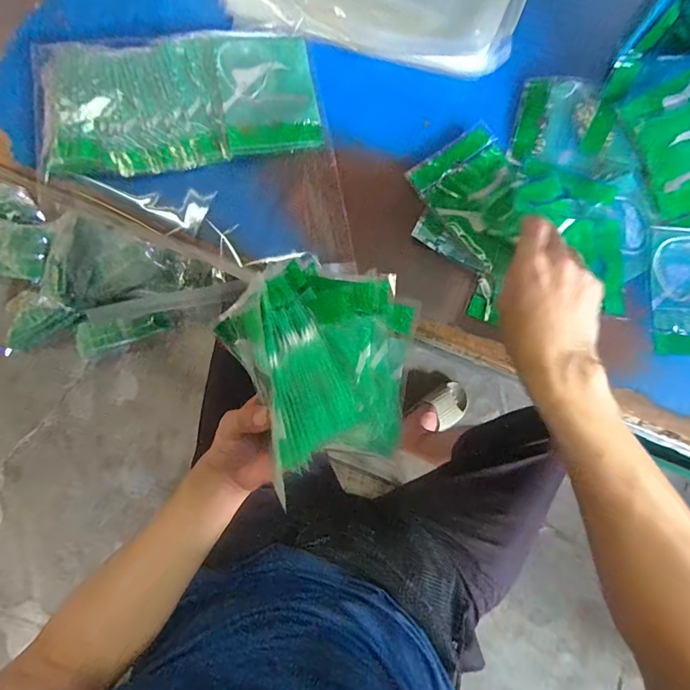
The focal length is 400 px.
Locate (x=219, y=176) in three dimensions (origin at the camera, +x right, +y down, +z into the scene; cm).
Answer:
(-13.1, -17.6, 42.5)

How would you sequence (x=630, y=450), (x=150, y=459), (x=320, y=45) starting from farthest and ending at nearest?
1. (x=150, y=459)
2. (x=320, y=45)
3. (x=630, y=450)

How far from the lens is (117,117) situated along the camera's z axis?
417 millimetres

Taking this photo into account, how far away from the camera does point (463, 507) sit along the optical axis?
0.560 metres

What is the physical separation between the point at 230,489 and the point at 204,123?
1.233 ft

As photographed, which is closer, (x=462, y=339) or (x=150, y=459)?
(x=462, y=339)

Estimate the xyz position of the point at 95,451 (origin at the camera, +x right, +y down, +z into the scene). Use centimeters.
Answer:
(-68.4, 29.4, 110.7)

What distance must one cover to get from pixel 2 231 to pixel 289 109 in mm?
1075

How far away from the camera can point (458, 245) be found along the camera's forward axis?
16.30 inches

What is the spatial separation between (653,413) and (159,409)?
3.546ft

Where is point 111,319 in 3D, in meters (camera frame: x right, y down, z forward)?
(-0.620, -0.069, 1.081)

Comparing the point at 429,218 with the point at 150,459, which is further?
the point at 150,459

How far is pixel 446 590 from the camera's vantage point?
0.462 m

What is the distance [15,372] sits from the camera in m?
1.133

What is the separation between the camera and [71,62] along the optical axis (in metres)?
0.420

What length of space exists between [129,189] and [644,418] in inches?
22.19

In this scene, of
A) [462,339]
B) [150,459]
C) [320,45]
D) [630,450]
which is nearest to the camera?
[630,450]

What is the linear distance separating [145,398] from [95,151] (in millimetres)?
833

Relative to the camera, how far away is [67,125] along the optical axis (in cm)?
41.2

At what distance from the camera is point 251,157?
1.405 feet

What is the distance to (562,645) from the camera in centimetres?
94.5

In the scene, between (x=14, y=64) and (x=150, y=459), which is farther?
(x=150, y=459)

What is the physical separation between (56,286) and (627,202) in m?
1.180
